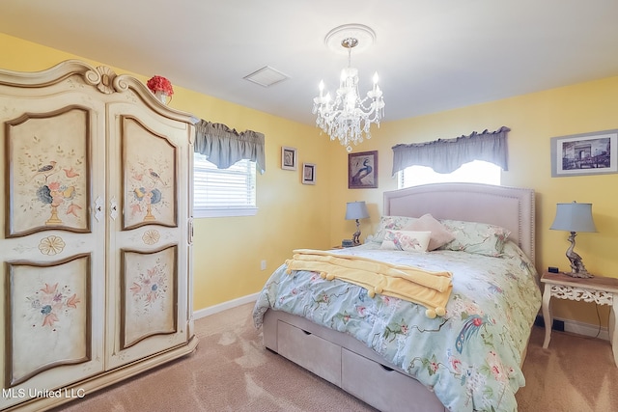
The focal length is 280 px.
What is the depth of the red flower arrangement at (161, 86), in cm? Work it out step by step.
Opposite edges: (146, 83), (173, 89)
Real size ≈ 20.2 cm
Size in pixels = sqrt((173 - 146)^2 + (89 - 83)^2) = 28 px
Distance from the camera = focal length * real size / size in pixels = 280 * 20.2 / 28 = 202.0 cm
